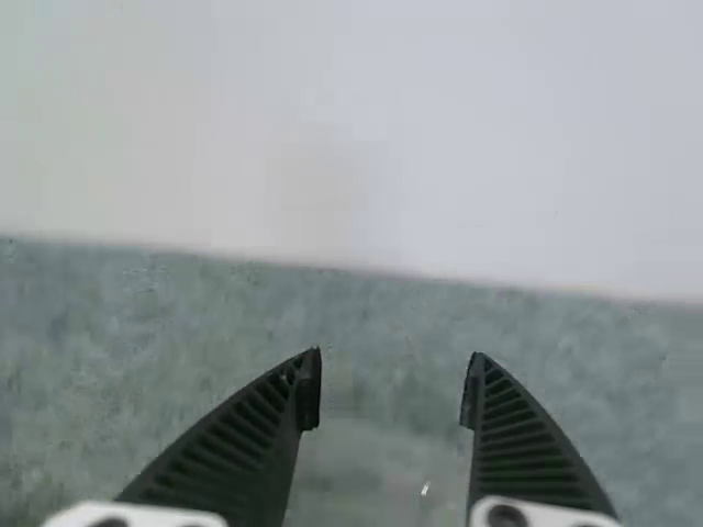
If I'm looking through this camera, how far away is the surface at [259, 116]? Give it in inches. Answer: 10.5 in.
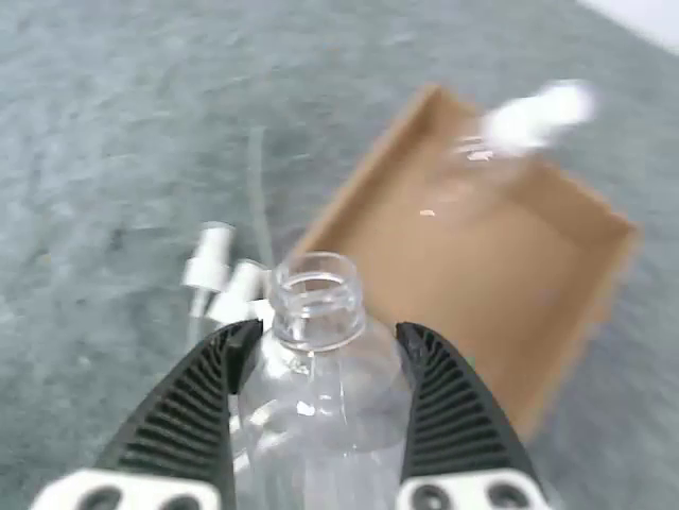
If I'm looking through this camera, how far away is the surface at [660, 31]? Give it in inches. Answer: 18.4 in.
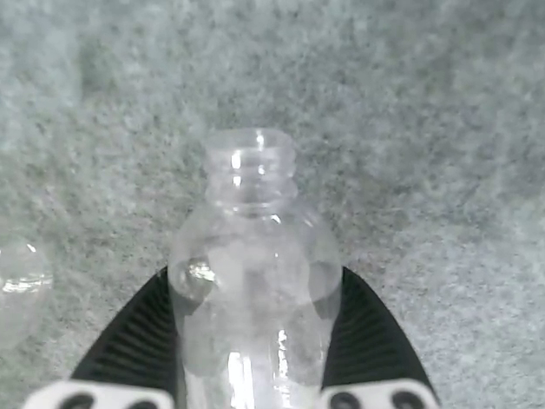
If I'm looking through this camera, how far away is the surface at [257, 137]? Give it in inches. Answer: 4.4 in.
